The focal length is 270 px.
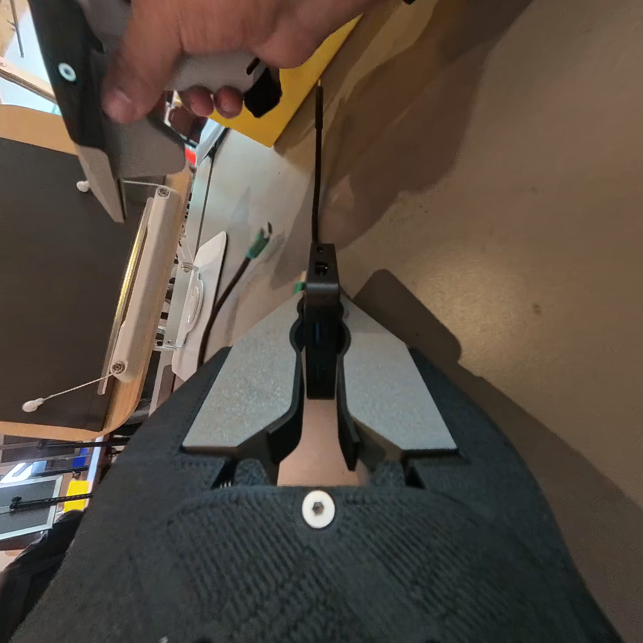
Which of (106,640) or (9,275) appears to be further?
(9,275)

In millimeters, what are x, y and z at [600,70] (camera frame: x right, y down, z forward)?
(95, -86, 92)

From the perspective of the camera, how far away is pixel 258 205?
0.321 m

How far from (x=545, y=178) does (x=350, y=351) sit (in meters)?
0.095

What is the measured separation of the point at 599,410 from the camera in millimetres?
77

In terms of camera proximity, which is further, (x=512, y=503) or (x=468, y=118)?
(x=468, y=118)

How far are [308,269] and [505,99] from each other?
0.112 m

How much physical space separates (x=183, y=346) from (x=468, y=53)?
46.1 centimetres

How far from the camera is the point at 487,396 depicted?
9.9 centimetres

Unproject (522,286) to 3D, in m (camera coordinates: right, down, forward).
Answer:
(0.073, -0.013, 0.097)

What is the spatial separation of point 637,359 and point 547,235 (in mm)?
46

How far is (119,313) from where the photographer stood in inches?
11.05

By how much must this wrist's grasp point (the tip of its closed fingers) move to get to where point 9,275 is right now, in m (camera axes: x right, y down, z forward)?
(-0.316, -0.032, 0.121)

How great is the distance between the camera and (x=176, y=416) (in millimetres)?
71

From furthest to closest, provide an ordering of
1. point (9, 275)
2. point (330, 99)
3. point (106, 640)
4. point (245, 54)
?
point (9, 275), point (330, 99), point (245, 54), point (106, 640)

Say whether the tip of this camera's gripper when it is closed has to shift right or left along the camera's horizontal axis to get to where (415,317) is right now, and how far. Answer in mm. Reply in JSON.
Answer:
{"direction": "right", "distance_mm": 45}

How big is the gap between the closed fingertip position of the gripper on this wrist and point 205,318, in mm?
284

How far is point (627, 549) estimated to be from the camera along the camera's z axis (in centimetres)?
6.8

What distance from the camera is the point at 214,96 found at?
0.181 metres

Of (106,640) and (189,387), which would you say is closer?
(106,640)

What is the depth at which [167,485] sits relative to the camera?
0.057 meters

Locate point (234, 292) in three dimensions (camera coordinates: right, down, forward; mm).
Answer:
(-104, -35, 323)

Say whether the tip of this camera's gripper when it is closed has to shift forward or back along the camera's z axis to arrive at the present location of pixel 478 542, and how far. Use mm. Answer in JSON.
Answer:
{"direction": "back", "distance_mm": 107}

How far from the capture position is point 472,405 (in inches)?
2.94

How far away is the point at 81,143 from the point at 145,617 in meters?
0.215

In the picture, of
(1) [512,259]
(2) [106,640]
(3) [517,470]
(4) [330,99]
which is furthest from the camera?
(4) [330,99]

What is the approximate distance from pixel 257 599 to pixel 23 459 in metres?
2.017
